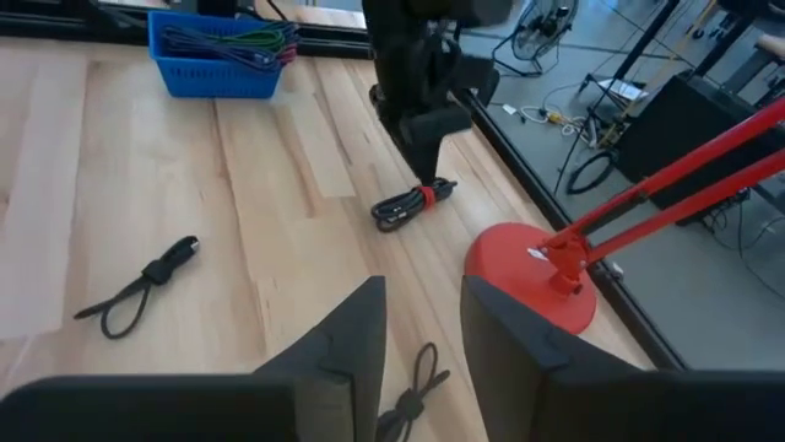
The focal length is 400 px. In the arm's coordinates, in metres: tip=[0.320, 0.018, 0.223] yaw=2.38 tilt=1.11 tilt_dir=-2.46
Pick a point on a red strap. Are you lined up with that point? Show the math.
Red strap: at (426, 189)
Where the gripper would land, going straight down: below the picture
Offset right in the picture ≈ 0.087 m
Offset up in the picture ≈ 0.286 m
Picture right, in the arm's axes = (cos(yaw), sin(yaw)) = (cos(2.38), sin(2.38)) = (-0.724, 0.690)
Picture up, in the arm's axes = (-sin(yaw), cos(yaw)) = (-0.690, -0.724)
Move = offset right × picture right + offset up × picture up = 0.087 × (-0.724, 0.690) + 0.286 × (-0.690, -0.724) = (-0.260, -0.147) m
Target = tip + move = (0.320, 0.018) + (-0.260, -0.147) = (0.060, -0.129) m
Distance to move = √((-0.260)² + (-0.147)²) = 0.299 m
Lined up (within 0.02 m)? 0.299 ≥ 0.02, so no
